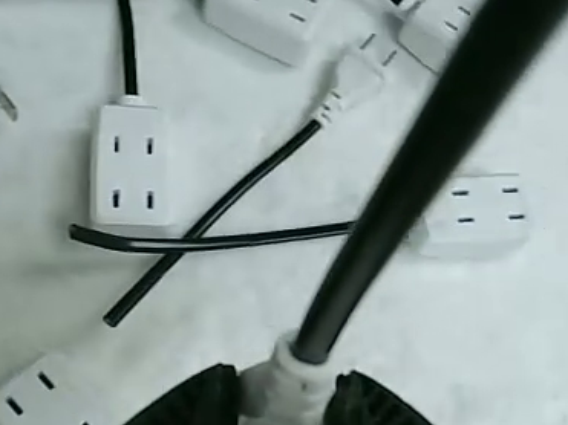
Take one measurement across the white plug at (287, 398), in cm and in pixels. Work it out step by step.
True span ≈ 1.6 cm
Edges: (242, 396), (328, 401)
Span in the image = √((328 − 242)² + (401 − 396)²) = 86 px
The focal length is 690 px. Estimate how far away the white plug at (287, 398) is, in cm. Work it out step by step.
Distance = focal length × true span ÷ span in the image = 690 × 1.6 ÷ 86 = 12.8 cm
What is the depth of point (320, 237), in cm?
28.0
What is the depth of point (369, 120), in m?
0.303
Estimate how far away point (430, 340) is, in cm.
27.5
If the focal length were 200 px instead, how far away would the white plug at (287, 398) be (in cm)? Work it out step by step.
Distance = focal length × true span ÷ span in the image = 200 × 1.6 ÷ 86 = 3.7 cm
